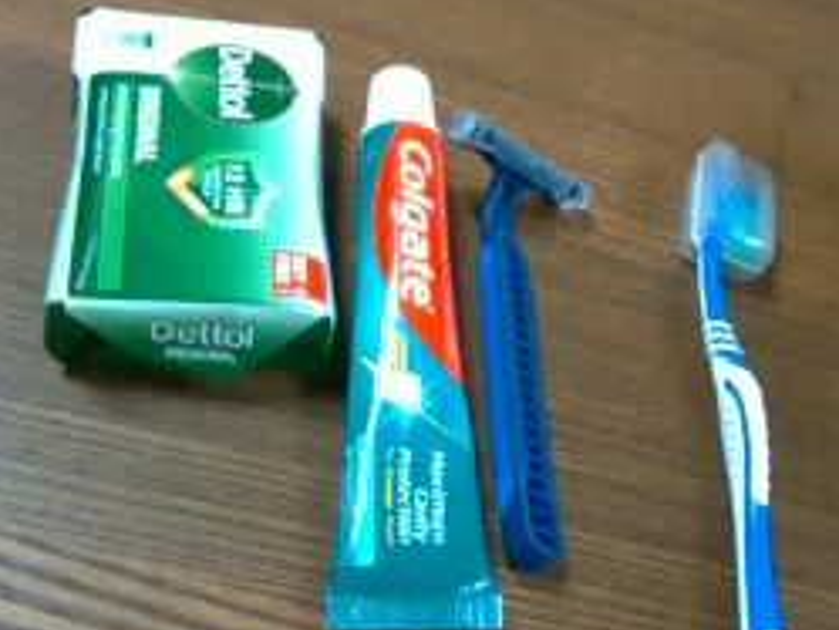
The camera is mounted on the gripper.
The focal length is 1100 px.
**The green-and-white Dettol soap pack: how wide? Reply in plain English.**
The green-and-white Dettol soap pack measures 51 mm across.

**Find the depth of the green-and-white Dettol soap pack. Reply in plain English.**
Along the camera's viewing axis, the green-and-white Dettol soap pack is 218 mm out.

